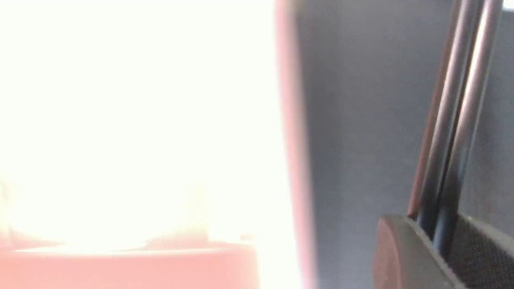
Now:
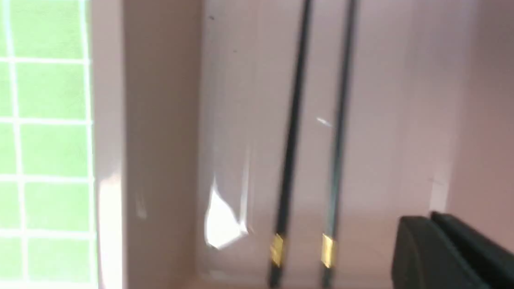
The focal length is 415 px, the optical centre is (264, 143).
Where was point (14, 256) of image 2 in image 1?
out of view
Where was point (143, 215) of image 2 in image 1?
out of view
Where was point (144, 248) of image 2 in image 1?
out of view
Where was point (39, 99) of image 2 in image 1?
out of view
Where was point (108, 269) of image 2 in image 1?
out of view
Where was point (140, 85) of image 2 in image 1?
out of view
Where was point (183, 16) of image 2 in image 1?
out of view
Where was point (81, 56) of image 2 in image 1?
out of view
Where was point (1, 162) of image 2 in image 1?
out of view
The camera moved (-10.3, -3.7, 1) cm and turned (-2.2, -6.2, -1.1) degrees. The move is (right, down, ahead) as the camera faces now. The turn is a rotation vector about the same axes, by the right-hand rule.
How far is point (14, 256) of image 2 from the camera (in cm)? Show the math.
Same point in image 1: out of view, so can't triangulate
Depth by eye ≈ 30.3 cm
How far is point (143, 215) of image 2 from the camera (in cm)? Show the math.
Same point in image 1: out of view, so can't triangulate
Depth by eye ≈ 22.3 cm
